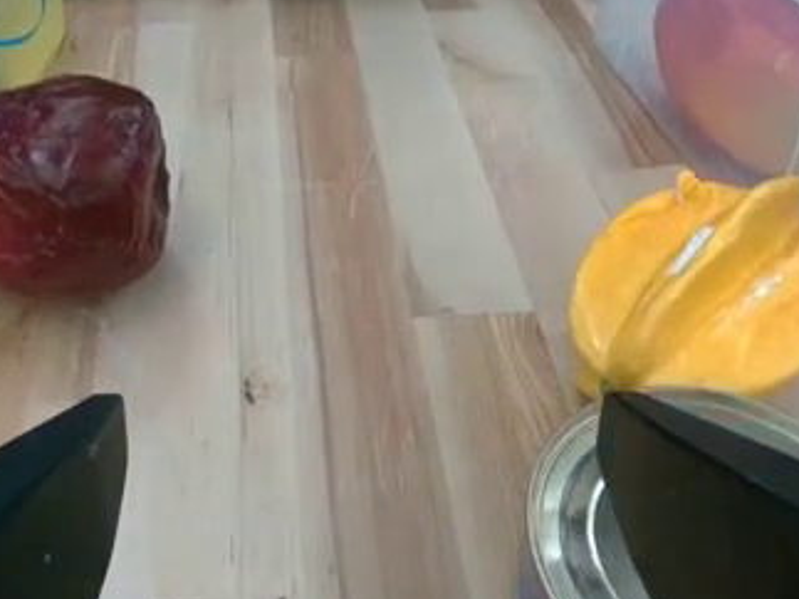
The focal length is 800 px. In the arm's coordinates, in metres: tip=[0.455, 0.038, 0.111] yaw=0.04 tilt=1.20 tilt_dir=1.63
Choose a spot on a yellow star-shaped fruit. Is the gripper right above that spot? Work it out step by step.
Yellow star-shaped fruit: at (716, 285)
Where the gripper would land: below the picture
Error right in the picture ≈ 0.102 m
Error up in the picture ≈ 0.096 m
Picture right, in the arm's axes = (cos(yaw), sin(yaw)) = (cos(0.04), sin(0.04)) = (0.999, 0.040)
Picture up, in the arm's axes = (-sin(yaw), cos(yaw)) = (-0.040, 0.999)
Move = error right * picture right + error up * picture up = 0.102 * (0.999, 0.040) + 0.096 * (-0.040, 0.999) = (0.098, 0.100) m
Target = tip + move = (0.455, 0.038) + (0.098, 0.100) = (0.553, 0.138) m
Distance to move = sqrt(0.098^2 + 0.100^2) = 0.140 m
Lined up (within 0.02 m)? 0.140 >= 0.02, so no
